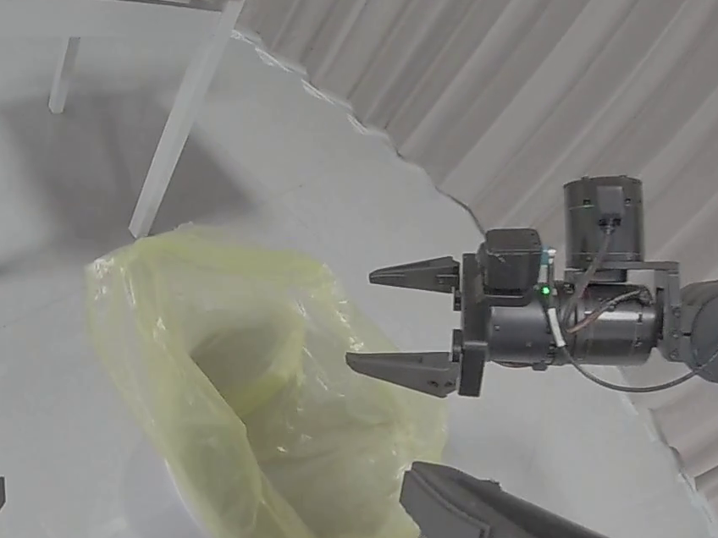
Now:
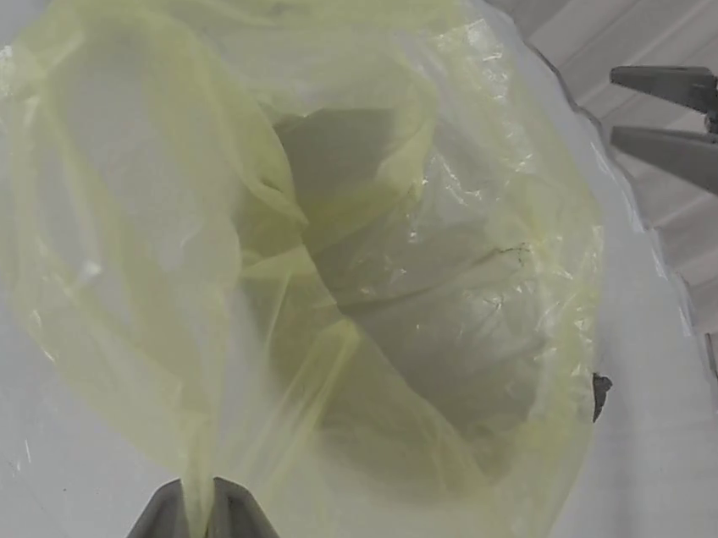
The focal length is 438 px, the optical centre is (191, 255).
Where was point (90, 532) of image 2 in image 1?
out of view
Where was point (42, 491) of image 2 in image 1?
out of view
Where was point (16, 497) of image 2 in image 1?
out of view
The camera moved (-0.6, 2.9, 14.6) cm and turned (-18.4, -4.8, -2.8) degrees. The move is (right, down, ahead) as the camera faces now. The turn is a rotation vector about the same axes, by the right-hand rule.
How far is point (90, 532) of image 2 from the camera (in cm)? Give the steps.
Same point in image 1: out of view, so can't triangulate
Estimated depth: about 32.0 cm
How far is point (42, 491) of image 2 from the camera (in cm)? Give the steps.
Same point in image 1: out of view, so can't triangulate
Estimated depth: about 32.2 cm
